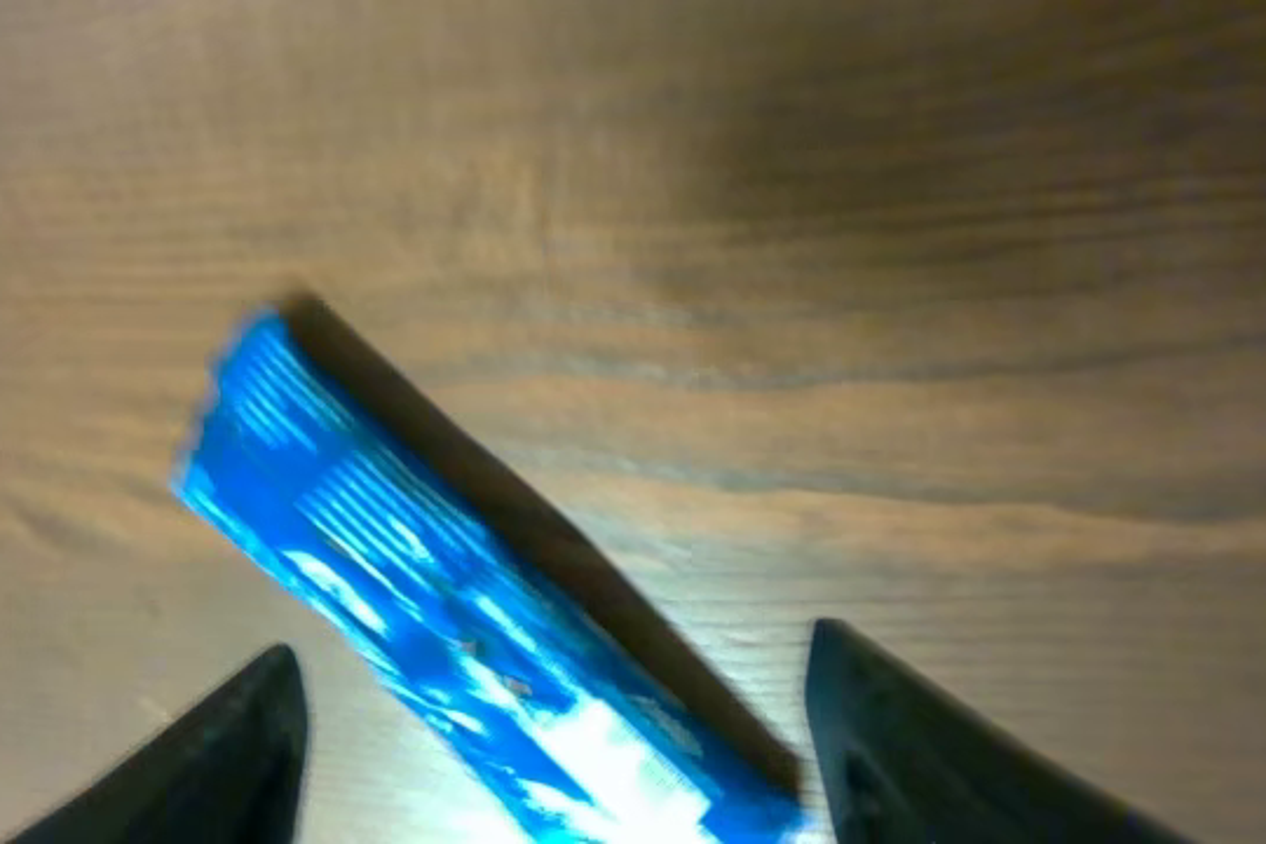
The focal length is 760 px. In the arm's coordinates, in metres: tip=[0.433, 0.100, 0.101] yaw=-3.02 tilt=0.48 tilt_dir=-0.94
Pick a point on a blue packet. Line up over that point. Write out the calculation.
Blue packet: pixel (606, 772)
Where the gripper would land: (637, 545)
Gap right in the picture ≈ -0.004 m
Gap up in the picture ≈ -0.052 m
Picture right, in the arm's axes = (cos(yaw), sin(yaw)) = (cos(-3.02), sin(-3.02)) = (-0.993, -0.121)
Picture up, in the arm's axes = (-sin(yaw), cos(yaw)) = (0.121, -0.993)
Move = gap right × picture right + gap up × picture up = -0.004 × (-0.993, -0.121) + (-0.052) × (0.121, -0.993) = (-0.002, 0.052) m
Target = tip + move = (0.433, 0.100) + (-0.002, 0.052) = (0.431, 0.152) m
Length of the move = √((-0.002)² + 0.052²) = 0.052 m
Lined up already (within 0.02 m)? 0.052 ≥ 0.02, so no
